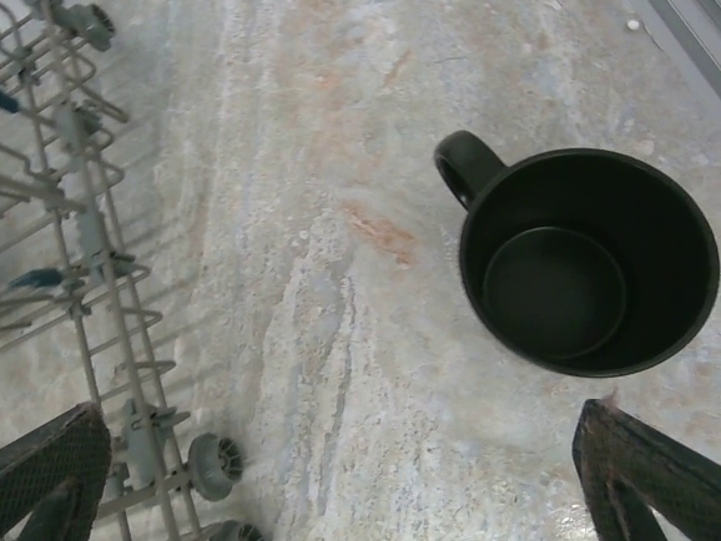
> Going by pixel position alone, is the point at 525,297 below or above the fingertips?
Above.
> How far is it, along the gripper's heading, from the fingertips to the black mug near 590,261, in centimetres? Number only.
15.0
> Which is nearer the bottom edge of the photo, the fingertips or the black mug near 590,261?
The fingertips.
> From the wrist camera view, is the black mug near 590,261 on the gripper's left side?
No.
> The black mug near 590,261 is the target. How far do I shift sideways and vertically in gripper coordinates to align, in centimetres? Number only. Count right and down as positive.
(12.8, 4.0)
